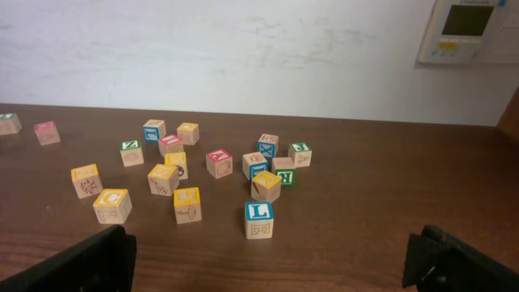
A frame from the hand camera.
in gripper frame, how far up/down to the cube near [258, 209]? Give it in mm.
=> 126 millimeters down
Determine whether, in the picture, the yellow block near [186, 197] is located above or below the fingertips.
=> above
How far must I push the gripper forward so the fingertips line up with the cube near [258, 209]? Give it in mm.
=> roughly 179 millimeters
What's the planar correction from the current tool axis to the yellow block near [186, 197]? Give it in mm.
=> 88 millimeters left, then 122 millimeters down
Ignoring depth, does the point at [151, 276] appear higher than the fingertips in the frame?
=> no
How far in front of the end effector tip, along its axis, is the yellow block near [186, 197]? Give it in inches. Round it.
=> roughly 8 inches
